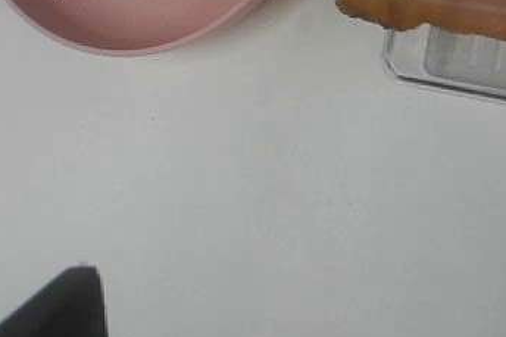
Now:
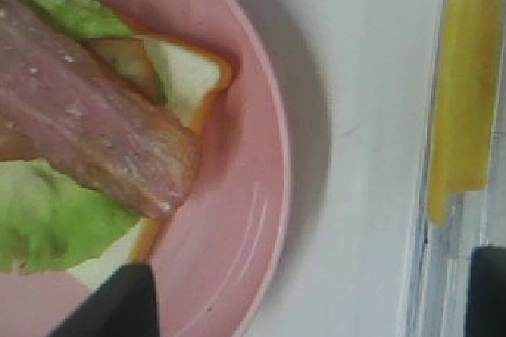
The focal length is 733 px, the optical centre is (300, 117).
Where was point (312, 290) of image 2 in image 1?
out of view
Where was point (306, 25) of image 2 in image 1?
out of view
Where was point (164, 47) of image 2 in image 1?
out of view
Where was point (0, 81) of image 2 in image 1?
out of view
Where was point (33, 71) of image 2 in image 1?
out of view
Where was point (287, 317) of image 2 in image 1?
out of view
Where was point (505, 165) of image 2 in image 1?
out of view
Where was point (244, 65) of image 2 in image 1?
out of view
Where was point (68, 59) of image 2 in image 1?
out of view
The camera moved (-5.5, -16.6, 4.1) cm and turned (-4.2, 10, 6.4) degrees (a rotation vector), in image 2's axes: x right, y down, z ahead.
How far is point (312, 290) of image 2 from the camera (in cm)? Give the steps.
In image 1: out of view, so can't triangulate
Estimated depth: about 30.6 cm
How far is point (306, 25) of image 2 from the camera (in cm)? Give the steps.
In image 1: out of view, so can't triangulate
Estimated depth: about 30.2 cm
